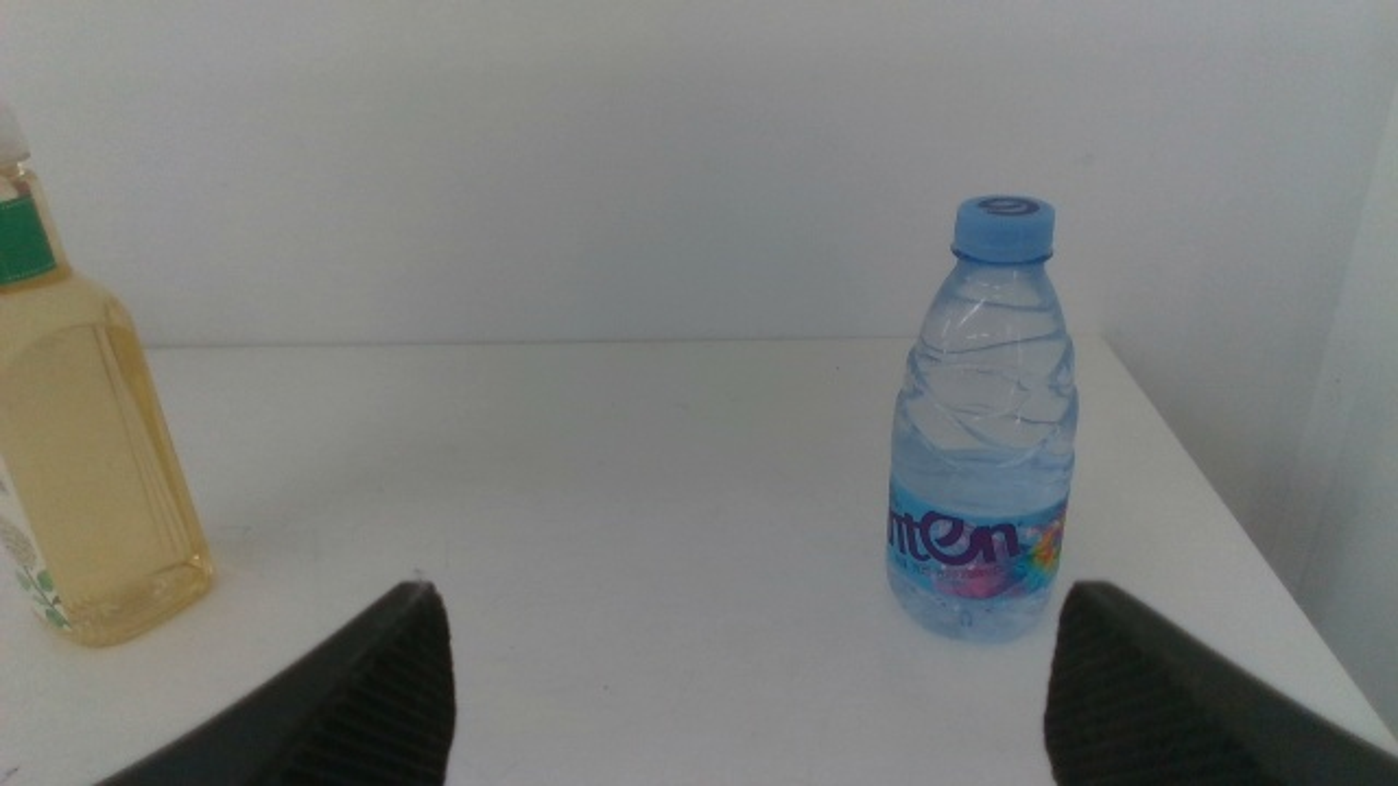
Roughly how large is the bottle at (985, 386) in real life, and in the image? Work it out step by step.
Actual size ≈ 16.3 cm
Endpoints: (971, 638), (997, 198)
Size in the image = √((997 - 971)² + (638 - 198)²) = 441 px
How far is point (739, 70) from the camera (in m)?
0.565
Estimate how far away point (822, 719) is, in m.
0.353
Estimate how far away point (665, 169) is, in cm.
59.4
